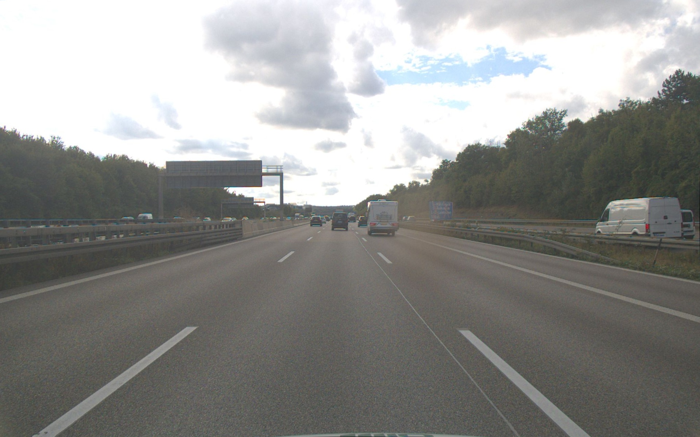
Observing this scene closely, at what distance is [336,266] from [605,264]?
920cm

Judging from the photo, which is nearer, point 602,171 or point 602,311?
point 602,311

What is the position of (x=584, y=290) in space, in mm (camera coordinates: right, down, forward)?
(4881, 1546, 12556)

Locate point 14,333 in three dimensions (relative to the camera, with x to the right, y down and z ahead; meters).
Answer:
(-4.40, 1.46, 7.60)

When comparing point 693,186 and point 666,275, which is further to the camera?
point 693,186

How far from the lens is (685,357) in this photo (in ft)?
21.5

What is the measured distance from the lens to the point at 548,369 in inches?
233

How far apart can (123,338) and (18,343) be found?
3.79 ft

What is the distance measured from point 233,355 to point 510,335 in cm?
358

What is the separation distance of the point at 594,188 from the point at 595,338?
6803 centimetres

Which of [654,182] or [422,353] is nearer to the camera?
[422,353]

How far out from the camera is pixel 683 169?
57.1 metres

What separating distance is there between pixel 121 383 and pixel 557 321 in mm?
6162

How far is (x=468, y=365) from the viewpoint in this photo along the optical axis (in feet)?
20.1

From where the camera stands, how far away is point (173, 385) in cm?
537

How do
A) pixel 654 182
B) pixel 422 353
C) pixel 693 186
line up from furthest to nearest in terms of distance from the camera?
pixel 654 182 → pixel 693 186 → pixel 422 353

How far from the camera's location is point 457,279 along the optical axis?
14.8m

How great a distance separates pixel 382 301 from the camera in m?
10.6

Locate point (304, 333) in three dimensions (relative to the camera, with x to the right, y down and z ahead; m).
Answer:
(-0.66, 1.48, 7.70)

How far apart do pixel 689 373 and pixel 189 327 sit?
603cm

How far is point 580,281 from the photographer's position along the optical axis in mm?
14473

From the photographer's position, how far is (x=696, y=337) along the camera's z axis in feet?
25.4

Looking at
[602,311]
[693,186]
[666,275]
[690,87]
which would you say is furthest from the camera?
[690,87]
